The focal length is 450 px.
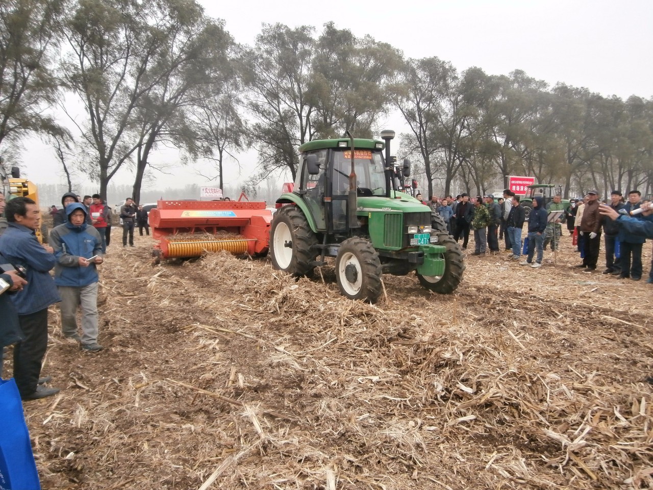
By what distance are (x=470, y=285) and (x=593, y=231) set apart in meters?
3.22

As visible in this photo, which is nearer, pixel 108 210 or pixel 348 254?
pixel 348 254

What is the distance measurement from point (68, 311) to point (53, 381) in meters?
0.91

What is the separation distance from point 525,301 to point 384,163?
2.84 m

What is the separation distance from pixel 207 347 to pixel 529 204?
10.6 meters

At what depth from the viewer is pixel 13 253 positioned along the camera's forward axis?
3.55m

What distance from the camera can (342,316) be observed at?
4.93 metres

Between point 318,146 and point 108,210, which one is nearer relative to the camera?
point 318,146

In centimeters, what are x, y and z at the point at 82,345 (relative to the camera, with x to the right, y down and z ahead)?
(-245, 101, 454)

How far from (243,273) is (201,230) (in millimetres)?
2862

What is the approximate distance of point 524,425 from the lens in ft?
9.60

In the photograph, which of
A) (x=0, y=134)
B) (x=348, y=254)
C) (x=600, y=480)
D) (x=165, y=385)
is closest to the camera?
(x=600, y=480)

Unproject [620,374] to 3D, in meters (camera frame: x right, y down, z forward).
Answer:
(2.43, 1.07, 3.74)

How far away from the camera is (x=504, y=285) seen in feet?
25.0

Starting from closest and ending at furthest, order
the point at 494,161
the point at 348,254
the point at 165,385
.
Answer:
1. the point at 165,385
2. the point at 348,254
3. the point at 494,161

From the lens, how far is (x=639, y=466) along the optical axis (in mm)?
2533

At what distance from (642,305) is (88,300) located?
6.80 meters

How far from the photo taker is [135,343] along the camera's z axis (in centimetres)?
461

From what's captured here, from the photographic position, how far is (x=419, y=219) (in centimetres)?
603

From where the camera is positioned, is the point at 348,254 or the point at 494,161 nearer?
the point at 348,254

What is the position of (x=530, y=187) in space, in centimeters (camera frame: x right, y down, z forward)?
(1010, -286, 2234)

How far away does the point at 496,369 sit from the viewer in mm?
3525

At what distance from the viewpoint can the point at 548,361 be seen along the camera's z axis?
397 centimetres
